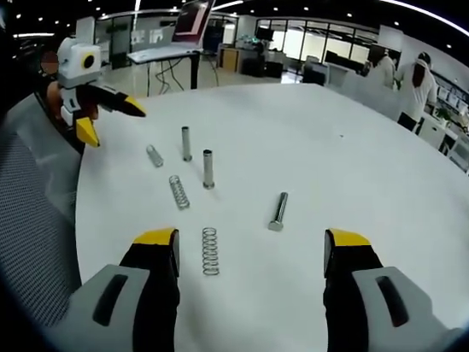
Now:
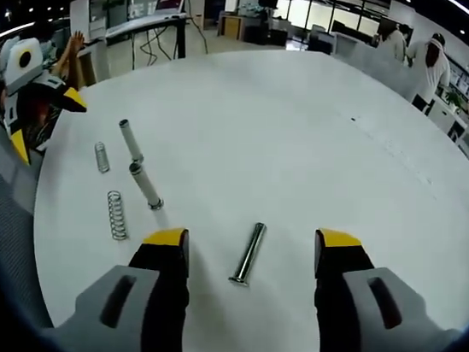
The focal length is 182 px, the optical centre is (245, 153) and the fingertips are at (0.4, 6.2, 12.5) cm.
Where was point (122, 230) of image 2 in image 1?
[185, 201]
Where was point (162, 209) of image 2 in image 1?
[214, 189]
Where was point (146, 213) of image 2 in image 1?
[202, 190]
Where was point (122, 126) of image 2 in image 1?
[185, 130]
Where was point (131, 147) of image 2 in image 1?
[185, 147]
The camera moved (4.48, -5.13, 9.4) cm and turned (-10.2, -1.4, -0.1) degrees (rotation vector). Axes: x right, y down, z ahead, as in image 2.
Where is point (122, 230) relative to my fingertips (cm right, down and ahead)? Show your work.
In image 1: (185, 201)
Lens distortion: too large to triangulate
Estimated depth ≈ 13.3 cm
Right of the camera ≈ -11.7 cm
Down from the camera ≈ 7.3 cm
From the fingertips = (right, down, depth) - fingertips = (-11.7, 7.3, 13.3) - (0.4, 6.2, 12.5) = (-12.1, 1.1, 0.8) cm
Between the fingers? no
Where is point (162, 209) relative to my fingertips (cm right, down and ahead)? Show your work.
In image 1: (214, 189)
Lens distortion: too large to triangulate
Estimated depth ≈ 16.0 cm
Right of the camera ≈ -8.2 cm
Down from the camera ≈ 5.5 cm
From the fingertips = (right, down, depth) - fingertips = (-8.2, 5.5, 16.0) - (0.4, 6.2, 12.5) = (-8.6, -0.7, 3.5) cm
Between the fingers? no
